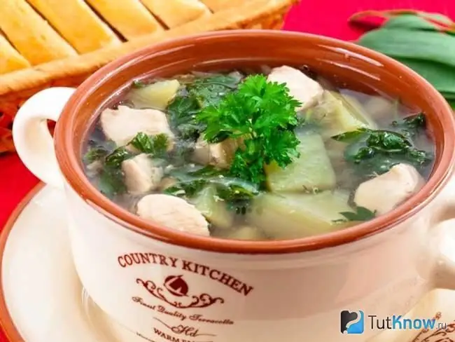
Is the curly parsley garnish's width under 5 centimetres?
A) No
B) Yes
B)
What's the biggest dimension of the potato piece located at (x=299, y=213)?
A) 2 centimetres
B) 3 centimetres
B)
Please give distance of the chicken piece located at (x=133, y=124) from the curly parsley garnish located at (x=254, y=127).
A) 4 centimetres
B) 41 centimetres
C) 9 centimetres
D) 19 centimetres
A)
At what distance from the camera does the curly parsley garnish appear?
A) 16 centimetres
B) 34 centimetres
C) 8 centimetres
B)
